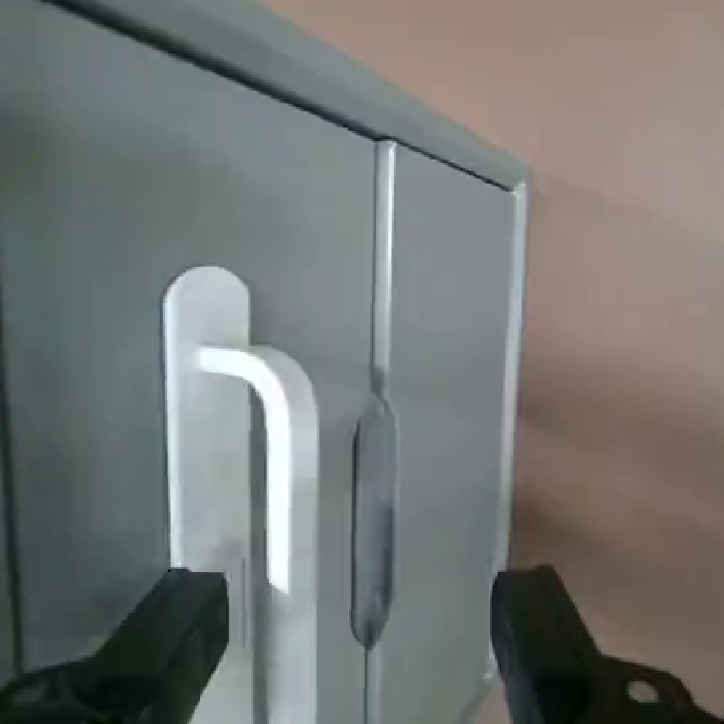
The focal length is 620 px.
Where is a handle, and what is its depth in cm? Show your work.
Location: (265, 687)
Edges: (170, 517), (315, 514)
Apparent size = √((315 − 170)² + (517 − 514)²) = 145 px
Actual size ≈ 3.9 cm
Distance = focal length × actual size ÷ apparent size = 620 × 3.9 ÷ 145 = 16.7 cm
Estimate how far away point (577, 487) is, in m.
0.387
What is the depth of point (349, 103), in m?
0.213
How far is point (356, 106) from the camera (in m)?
0.217
